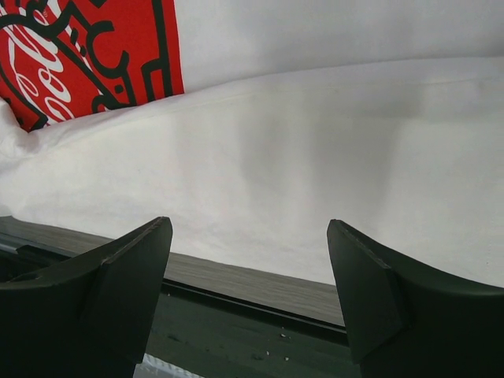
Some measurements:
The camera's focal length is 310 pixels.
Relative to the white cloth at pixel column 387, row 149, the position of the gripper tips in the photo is lower.
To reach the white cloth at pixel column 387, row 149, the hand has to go right.
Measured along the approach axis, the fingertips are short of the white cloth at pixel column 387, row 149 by 48 mm.
